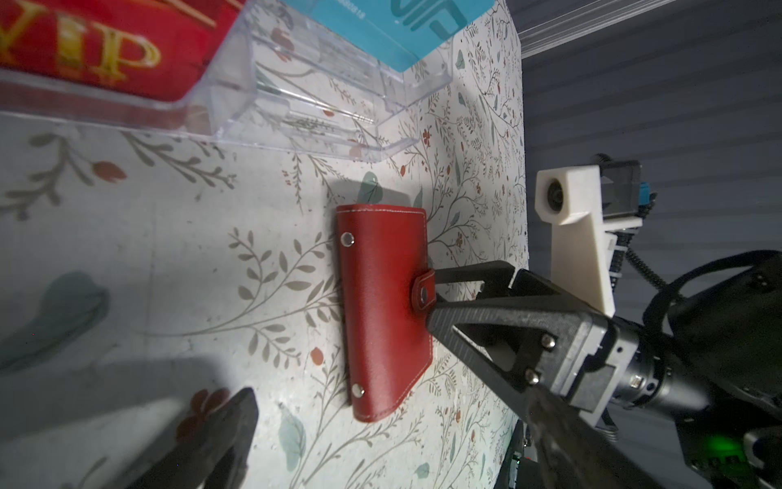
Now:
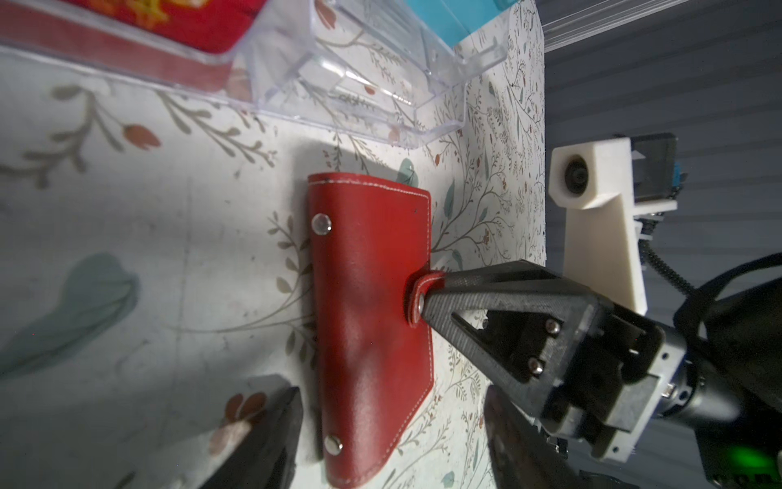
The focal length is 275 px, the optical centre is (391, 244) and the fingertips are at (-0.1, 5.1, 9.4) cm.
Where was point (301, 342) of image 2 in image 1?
[264, 343]
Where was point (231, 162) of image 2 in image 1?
[192, 187]
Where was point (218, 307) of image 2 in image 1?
[183, 313]
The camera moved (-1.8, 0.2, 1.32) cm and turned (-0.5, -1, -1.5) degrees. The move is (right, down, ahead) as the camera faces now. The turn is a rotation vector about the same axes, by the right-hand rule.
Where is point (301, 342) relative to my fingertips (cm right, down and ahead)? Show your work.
Match in image 1: (264, 343)
Lens distortion: small
Without the rotation = (264, 343) rotated by (0.5, 1, 1.5) degrees = (268, 336)
Parallax in x = 268 − 301 = -33 px
Pixels from centre = 268 − 391 = -123 px
Depth = (focal length × move right − pixels from centre × move ahead) ÷ parallax = (275 × (-1.8) − (-123) × 1.32) ÷ (-33) = (-495 − (-162.36)) ÷ (-33) = -332.64 ÷ (-33) = 10.1 cm
Right of the camera ≈ -3.3 cm
Down from the camera ≈ 3.4 cm
Offset = (right, down, depth) − fingertips = (-3.3, 3.4, 10.1) − (-0.1, 5.1, 9.4) = (-3.2, -1.7, 0.7) cm
Between the fingers? maybe
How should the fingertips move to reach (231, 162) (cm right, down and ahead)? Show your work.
Match in image 1: (192, 187)
Lens distortion: small
Without the rotation = (192, 187) rotated by (0.5, 1, 1.5) degrees = (200, 180)
Parallax in x = 200 − 231 = -31 px
Pixels from centre = 200 − 391 = -191 px
Depth = (focal length × move right − pixels from centre × move ahead) ÷ parallax = (275 × (-1.8) − (-191) × 1.32) ÷ (-31) = (-495 − (-252.12)) ÷ (-31) = -242.88 ÷ (-31) = 7.8 cm
Right of the camera = (x − centre x) × depth ÷ focal length = (231 − 391) × 7.8 ÷ 275 = -4.5 cm
Down from the camera = (y − centre y) × depth ÷ focal length = (162 − 244) × 7.8 ÷ 275 = -2.3 cm
Offset = (right, down, depth) − fingertips = (-4.5, -2.3, 7.8) − (-0.1, 5.1, 9.4) = (-4.4, -7.4, -1.6) cm
Between the fingers? no
